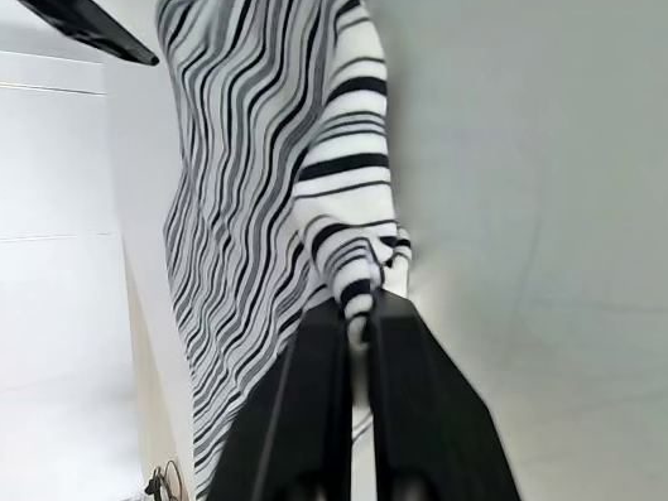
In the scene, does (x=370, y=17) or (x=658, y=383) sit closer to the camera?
(x=658, y=383)

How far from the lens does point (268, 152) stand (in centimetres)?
14.8

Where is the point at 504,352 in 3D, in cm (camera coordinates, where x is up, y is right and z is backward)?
(-2.3, 3.9, -8.5)

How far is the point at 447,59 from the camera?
9.2 cm

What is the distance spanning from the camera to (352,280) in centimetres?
8.8

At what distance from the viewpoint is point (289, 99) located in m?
0.131

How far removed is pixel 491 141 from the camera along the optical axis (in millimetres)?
85

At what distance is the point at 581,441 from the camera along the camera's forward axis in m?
0.075

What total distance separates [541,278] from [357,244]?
0.040 m

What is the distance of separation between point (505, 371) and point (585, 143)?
49mm

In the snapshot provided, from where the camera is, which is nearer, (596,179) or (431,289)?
(596,179)

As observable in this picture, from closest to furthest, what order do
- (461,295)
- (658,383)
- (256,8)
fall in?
(658,383), (461,295), (256,8)

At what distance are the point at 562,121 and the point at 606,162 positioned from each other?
0.011 m

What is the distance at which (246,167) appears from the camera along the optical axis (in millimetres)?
162

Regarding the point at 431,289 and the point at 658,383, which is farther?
the point at 431,289

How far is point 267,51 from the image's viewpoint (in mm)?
137

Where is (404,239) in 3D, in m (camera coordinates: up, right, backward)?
(0.003, 0.018, -0.098)

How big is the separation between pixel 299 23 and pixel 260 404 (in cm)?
10.8

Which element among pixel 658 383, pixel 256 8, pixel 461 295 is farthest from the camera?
pixel 256 8

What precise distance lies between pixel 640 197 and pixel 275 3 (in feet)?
0.385

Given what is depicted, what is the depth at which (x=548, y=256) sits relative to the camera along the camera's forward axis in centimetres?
7.7

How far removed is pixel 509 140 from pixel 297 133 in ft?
0.231

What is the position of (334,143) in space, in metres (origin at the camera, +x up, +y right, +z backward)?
(0.027, 0.000, -0.101)
